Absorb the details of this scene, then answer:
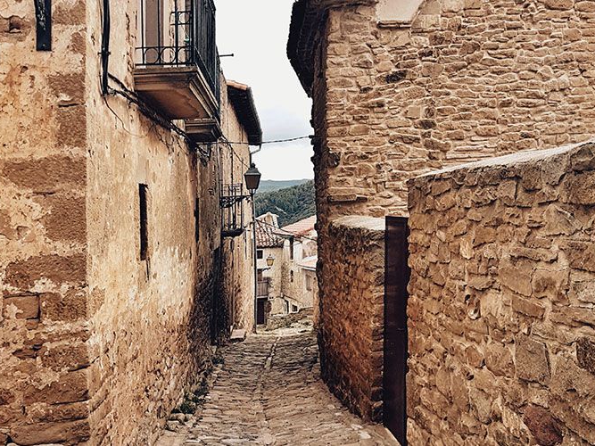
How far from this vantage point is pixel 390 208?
7363 mm

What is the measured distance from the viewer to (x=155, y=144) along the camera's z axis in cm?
612

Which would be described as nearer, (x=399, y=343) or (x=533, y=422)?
(x=533, y=422)

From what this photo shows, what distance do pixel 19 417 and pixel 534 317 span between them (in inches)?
123

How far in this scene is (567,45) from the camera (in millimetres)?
7208

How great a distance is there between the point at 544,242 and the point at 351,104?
17.6 feet

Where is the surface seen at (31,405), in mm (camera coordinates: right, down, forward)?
(-1663, 1141, 3687)

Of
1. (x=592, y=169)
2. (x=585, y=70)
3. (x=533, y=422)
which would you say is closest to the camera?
(x=592, y=169)

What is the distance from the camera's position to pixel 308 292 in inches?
1278

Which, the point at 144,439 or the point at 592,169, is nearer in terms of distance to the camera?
the point at 592,169

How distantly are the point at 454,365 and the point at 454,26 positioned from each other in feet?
17.5

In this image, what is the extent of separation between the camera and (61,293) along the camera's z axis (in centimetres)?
371

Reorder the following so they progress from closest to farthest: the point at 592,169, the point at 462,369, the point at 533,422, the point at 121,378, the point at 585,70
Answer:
1. the point at 592,169
2. the point at 533,422
3. the point at 462,369
4. the point at 121,378
5. the point at 585,70

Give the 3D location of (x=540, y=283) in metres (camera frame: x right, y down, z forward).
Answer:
(0.93, 0.23, 2.24)

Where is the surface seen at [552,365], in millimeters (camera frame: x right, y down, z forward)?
(940, 524, 2158)

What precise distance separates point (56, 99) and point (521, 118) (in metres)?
5.63

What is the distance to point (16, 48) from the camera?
12.1ft

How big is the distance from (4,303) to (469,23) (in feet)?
20.1

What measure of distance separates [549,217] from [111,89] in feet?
10.8

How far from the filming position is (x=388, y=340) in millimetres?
5295

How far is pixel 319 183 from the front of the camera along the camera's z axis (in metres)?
8.84

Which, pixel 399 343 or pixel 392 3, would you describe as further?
pixel 392 3

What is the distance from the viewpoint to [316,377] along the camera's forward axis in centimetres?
846
